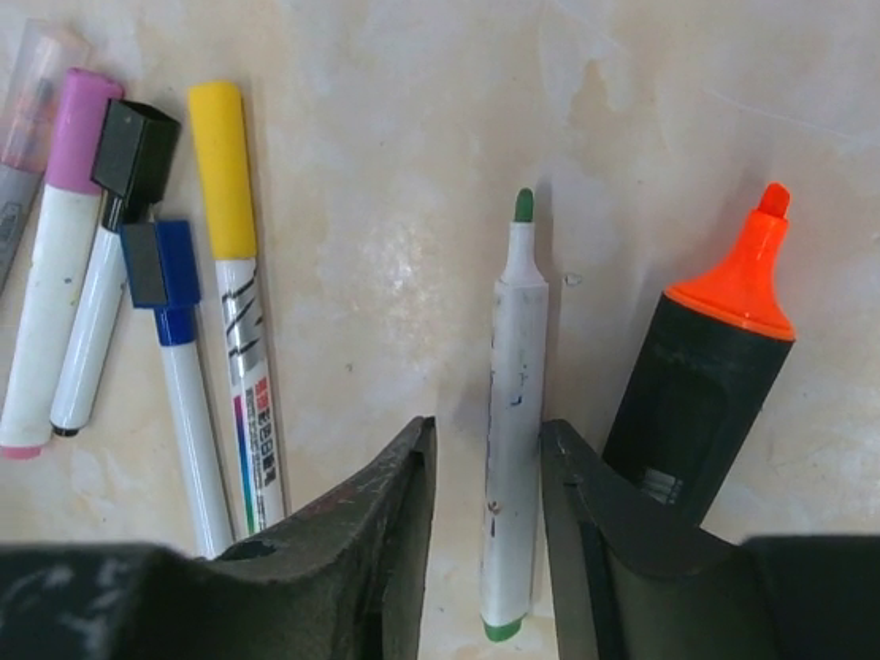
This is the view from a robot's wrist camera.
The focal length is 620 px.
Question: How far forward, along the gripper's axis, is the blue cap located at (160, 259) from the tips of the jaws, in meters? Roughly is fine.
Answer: 0.04m

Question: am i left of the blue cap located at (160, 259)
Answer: no

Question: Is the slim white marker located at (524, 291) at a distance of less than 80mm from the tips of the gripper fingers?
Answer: yes

